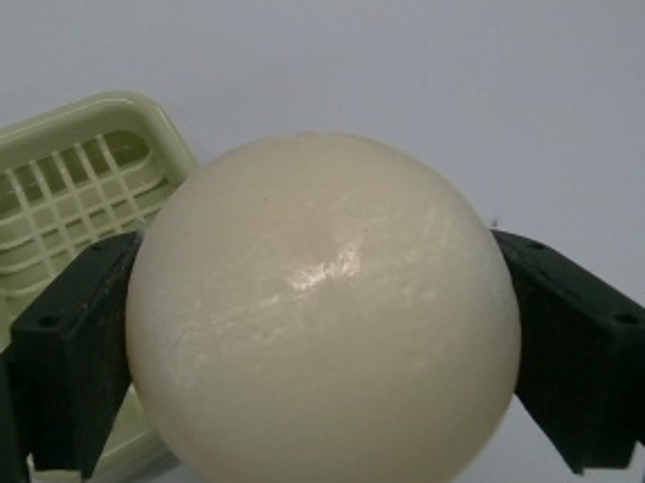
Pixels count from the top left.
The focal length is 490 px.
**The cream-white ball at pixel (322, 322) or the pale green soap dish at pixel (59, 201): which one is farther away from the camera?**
The pale green soap dish

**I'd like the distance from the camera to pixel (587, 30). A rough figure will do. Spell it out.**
Eleven inches

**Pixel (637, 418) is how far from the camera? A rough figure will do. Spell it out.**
Three inches

